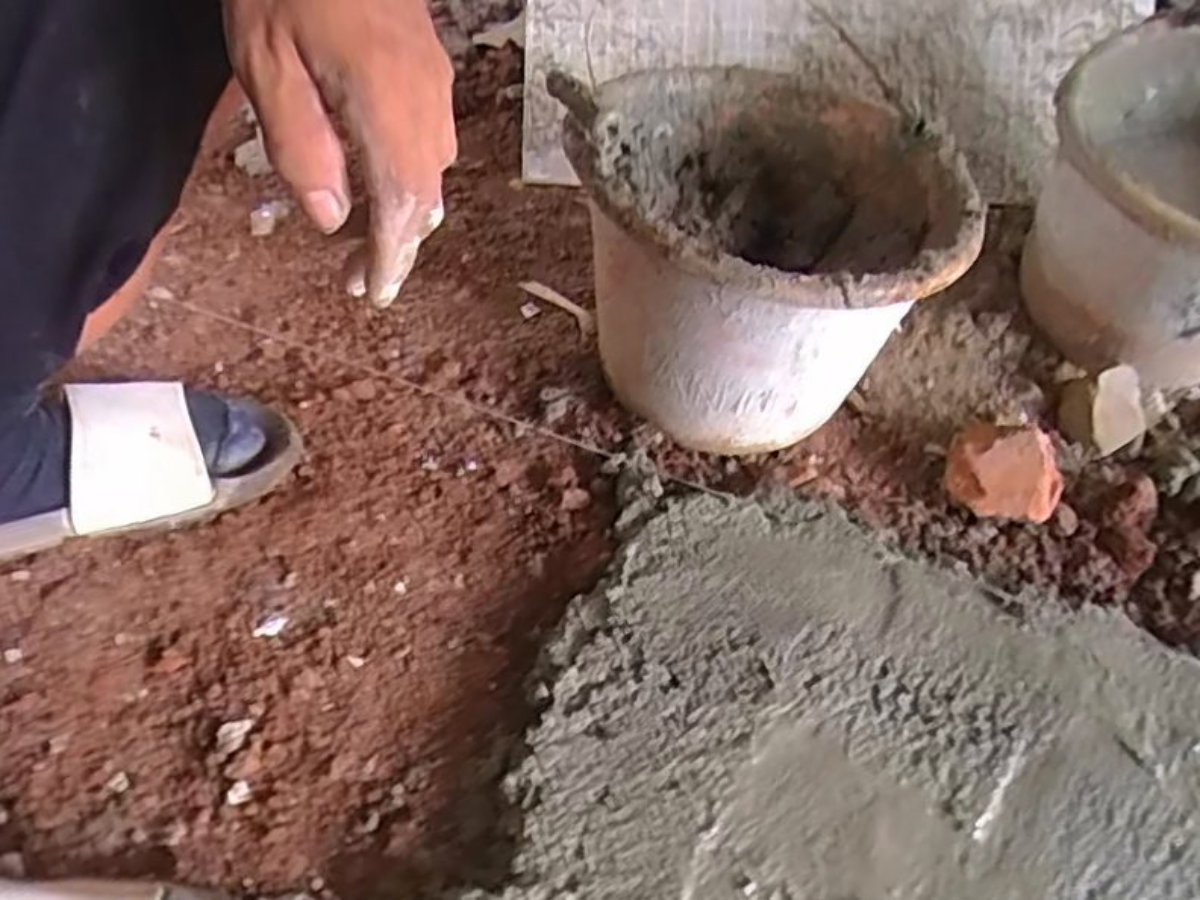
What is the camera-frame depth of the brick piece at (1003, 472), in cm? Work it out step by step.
Edge pixels: (943, 475), (1063, 476)
Actual size parallel to the image plane ≈ 9.0 cm
Apparent size = √((1063 - 943)² + (476 - 475)²) = 120 px
Focal length ≈ 860 px
Depth = focal length × actual size / apparent size = 860 × 9.0 / 120 = 64.5 cm
